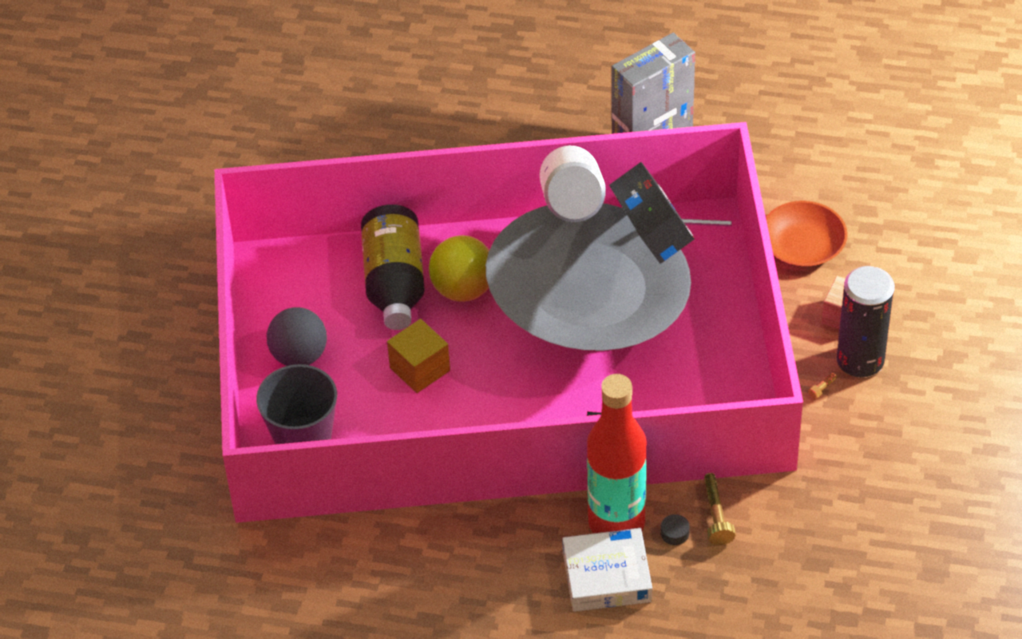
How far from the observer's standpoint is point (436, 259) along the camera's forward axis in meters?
2.966

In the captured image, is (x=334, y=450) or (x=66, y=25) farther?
(x=66, y=25)

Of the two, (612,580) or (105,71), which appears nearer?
(612,580)

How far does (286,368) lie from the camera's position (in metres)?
2.856

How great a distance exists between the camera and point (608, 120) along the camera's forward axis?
3.180 meters

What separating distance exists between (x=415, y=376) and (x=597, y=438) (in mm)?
295

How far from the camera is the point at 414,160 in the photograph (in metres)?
2.995

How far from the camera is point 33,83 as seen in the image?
324.9cm

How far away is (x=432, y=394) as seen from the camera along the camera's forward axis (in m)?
2.923

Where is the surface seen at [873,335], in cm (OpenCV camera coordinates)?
(38.9, 1.7, 286.1)

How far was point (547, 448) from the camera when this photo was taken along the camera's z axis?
277.5cm

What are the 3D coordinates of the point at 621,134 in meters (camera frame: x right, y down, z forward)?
(0.124, -0.208, 3.001)

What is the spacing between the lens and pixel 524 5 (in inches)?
130.22

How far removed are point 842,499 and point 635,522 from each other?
22.6 cm

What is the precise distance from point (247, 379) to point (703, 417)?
525mm

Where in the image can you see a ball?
(296, 336)

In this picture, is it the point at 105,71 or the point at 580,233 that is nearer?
the point at 580,233

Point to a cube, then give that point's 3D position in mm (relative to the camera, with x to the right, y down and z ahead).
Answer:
[418,355], at (-100, 39, 2897)

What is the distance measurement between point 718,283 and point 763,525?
0.333m
